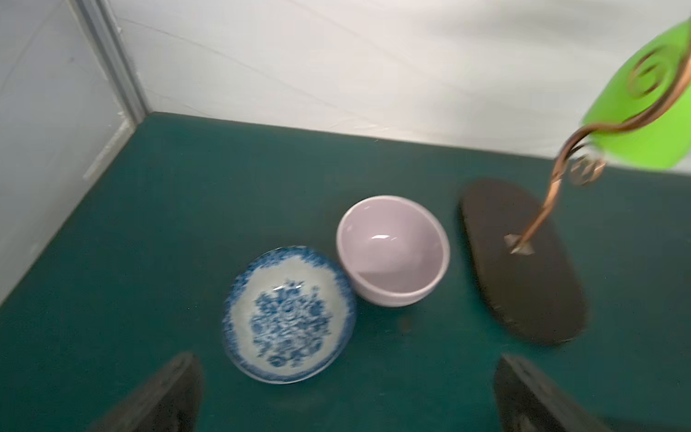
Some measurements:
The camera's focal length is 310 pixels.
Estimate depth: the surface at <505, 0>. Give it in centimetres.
35.3 centimetres
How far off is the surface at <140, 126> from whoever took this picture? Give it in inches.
19.6 inches
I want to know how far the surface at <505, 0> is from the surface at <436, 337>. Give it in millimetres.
373 millimetres
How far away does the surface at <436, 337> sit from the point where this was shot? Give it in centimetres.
32.6 centimetres
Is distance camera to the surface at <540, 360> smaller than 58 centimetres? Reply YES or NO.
YES
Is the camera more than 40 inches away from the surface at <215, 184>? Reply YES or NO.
NO
